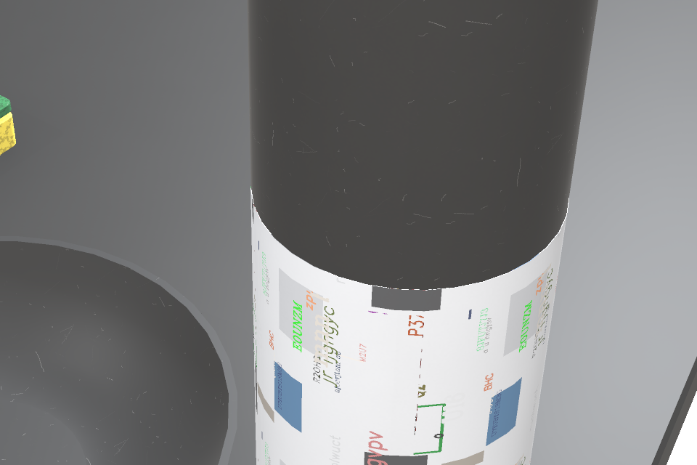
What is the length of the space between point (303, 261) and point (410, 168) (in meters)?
0.048

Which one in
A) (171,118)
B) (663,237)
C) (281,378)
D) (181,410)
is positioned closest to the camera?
(281,378)

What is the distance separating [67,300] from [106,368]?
3.2 centimetres

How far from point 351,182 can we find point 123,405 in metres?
0.216

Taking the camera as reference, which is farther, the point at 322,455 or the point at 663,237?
the point at 663,237

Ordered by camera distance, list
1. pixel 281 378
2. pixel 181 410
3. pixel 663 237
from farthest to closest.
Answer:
pixel 663 237, pixel 181 410, pixel 281 378

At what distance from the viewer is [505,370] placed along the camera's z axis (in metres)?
0.424

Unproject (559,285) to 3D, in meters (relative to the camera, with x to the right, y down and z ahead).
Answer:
(0.086, 0.022, 0.629)

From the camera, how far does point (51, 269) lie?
0.584 meters

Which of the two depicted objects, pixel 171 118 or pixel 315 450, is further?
pixel 171 118

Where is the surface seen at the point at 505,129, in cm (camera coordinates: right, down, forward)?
(3.7, -2.4, 36.5)

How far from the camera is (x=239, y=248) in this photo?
0.642 m

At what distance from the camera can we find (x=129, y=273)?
1.881ft

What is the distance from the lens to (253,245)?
428 mm

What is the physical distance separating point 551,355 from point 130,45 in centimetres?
28.5

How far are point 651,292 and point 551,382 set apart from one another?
0.070 meters

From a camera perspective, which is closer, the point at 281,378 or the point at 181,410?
the point at 281,378

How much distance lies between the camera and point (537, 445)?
1.841ft

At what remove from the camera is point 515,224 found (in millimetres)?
388

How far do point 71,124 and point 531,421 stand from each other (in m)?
0.326

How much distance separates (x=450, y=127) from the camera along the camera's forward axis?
14.18 inches

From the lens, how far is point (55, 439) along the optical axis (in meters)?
0.552

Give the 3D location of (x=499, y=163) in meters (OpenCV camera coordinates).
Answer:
(0.036, -0.017, 0.371)
